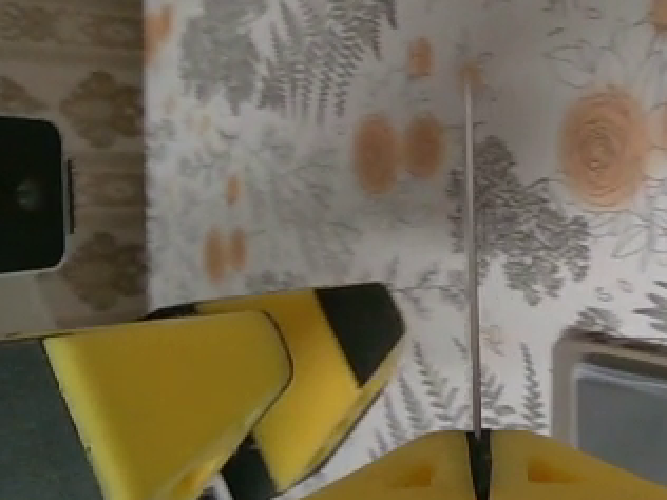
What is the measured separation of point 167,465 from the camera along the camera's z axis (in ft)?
0.508

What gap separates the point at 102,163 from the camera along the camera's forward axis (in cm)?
75.6

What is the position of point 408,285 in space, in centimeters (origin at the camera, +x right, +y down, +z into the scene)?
(3.5, 1.6, 38.0)

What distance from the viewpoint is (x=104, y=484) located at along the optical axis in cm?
15.3

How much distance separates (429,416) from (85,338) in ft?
0.776

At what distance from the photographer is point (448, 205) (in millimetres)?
348

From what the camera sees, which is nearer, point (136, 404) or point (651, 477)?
point (136, 404)

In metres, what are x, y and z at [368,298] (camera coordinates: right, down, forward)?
(0.010, 0.012, 0.219)

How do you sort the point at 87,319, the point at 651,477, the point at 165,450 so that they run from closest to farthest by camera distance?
the point at 165,450 → the point at 651,477 → the point at 87,319

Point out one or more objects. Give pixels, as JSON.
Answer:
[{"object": "black card", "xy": [473, 266]}]

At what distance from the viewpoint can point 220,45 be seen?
0.564m

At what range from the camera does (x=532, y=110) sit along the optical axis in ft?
0.981

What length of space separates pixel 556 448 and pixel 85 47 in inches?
28.83

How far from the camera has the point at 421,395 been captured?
375 mm

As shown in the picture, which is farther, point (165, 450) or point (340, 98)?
point (340, 98)

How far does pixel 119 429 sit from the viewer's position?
154 millimetres

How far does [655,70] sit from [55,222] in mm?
184

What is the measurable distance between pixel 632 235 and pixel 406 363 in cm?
15.0
